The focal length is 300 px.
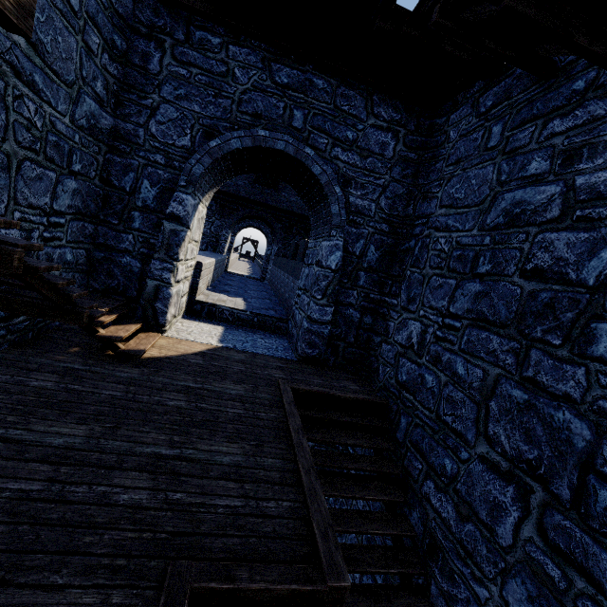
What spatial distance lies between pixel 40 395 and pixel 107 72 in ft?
16.6

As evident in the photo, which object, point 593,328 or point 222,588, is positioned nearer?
point 222,588

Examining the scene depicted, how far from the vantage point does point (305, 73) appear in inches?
230

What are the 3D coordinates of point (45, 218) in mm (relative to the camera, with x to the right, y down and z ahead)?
(-3652, -1204, 4305)

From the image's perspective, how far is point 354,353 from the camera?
23.0ft

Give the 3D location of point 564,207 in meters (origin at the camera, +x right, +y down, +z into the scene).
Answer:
(2.85, -1.05, 3.31)

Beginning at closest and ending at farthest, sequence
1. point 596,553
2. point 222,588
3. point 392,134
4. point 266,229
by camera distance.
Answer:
point 222,588, point 596,553, point 392,134, point 266,229

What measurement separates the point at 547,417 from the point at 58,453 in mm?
4539

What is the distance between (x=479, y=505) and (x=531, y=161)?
4239mm

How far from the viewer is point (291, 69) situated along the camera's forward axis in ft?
19.0

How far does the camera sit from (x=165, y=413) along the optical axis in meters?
3.58

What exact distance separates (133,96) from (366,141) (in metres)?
4.42

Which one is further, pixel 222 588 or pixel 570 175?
pixel 570 175

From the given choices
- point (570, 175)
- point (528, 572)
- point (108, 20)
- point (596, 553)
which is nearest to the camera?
point (596, 553)

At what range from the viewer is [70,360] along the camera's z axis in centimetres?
420

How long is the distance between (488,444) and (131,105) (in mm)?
7568

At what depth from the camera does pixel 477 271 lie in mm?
4324

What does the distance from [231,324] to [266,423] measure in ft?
15.7

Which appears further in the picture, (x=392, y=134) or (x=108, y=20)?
(x=392, y=134)

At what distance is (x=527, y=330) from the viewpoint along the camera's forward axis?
11.2 feet

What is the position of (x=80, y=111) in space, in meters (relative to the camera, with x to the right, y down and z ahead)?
(-3.32, -2.85, 4.51)

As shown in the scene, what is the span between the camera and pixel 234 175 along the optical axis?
7.64 meters

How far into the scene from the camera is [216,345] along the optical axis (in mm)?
6434
